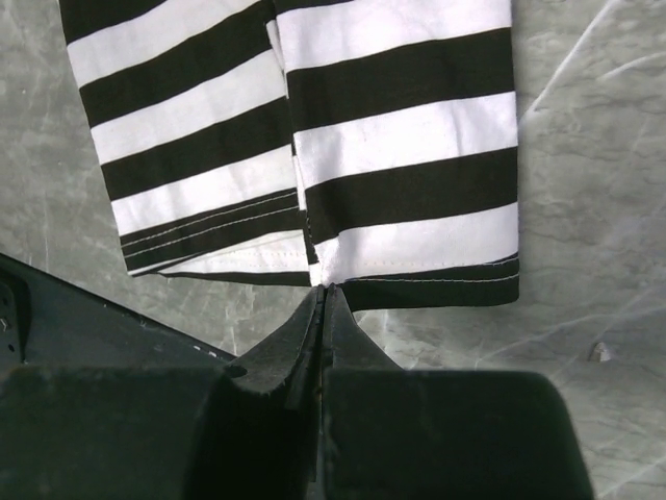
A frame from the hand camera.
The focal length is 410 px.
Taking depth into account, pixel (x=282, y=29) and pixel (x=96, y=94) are 4.6in apart.
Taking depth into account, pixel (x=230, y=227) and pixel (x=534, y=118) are 5.5in apart.
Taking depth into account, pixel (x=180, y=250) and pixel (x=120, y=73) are 3.6in apart.
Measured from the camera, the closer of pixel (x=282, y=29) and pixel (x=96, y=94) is pixel (x=282, y=29).
